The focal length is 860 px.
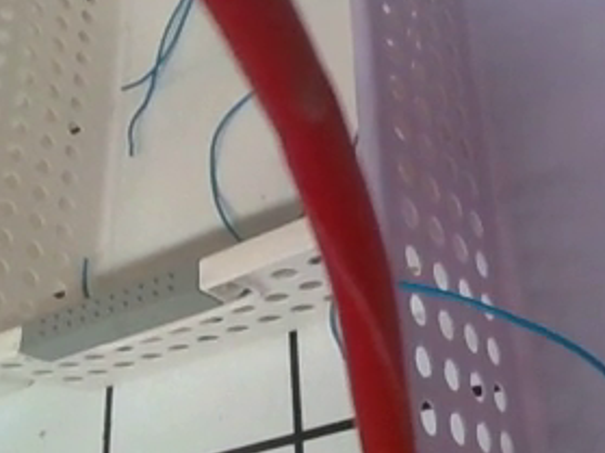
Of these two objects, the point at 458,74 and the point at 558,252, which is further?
the point at 458,74

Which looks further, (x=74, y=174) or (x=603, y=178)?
(x=74, y=174)

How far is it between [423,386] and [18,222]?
23.9 cm

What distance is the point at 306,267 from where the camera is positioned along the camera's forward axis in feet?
0.908

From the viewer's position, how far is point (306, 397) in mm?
326

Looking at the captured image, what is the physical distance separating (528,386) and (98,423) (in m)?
0.199

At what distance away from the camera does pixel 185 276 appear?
26.7 cm

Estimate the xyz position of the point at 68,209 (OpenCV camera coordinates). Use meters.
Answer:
(-0.112, -0.009, 0.424)

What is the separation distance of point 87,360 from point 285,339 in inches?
3.05

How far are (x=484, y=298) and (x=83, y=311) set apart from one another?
13.1 cm

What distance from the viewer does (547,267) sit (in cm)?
28.6

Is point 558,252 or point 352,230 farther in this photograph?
point 558,252

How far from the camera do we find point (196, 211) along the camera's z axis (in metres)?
0.398

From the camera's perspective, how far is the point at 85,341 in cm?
29.5

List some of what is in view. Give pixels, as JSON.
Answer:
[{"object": "thin red cable", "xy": [365, 415]}]

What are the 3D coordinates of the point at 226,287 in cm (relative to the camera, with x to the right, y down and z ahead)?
(-2.3, 1.8, 26.6)

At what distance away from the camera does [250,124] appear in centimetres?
39.9

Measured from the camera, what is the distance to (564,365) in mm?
271
